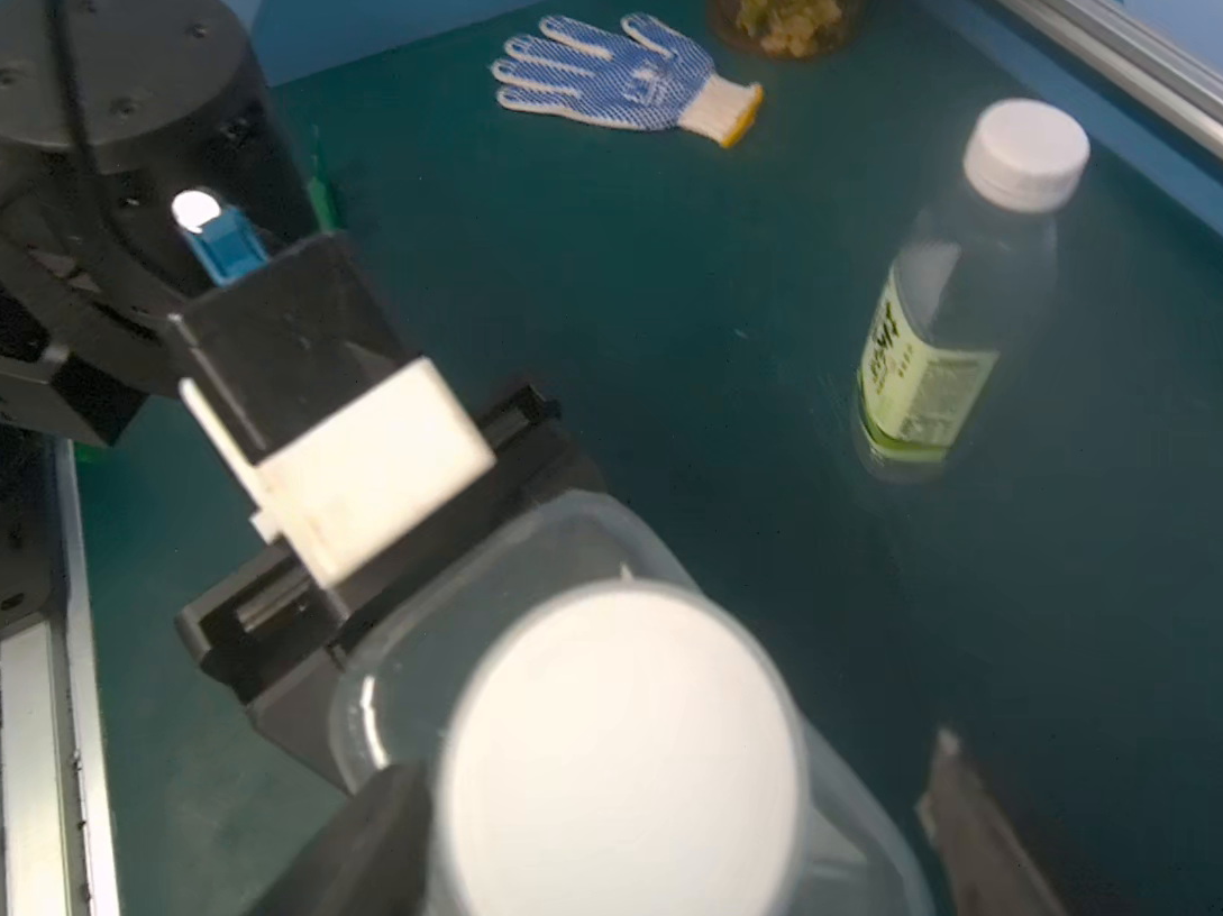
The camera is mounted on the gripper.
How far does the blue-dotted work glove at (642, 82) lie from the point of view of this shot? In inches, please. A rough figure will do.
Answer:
About 25 in from the camera.
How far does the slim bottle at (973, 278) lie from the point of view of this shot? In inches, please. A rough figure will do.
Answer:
About 12 in from the camera.
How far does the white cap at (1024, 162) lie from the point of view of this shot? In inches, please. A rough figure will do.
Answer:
About 11 in from the camera.
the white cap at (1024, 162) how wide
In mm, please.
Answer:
Roughly 41 mm.
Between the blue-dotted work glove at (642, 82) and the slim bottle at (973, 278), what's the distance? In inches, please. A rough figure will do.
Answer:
Just about 16 in.
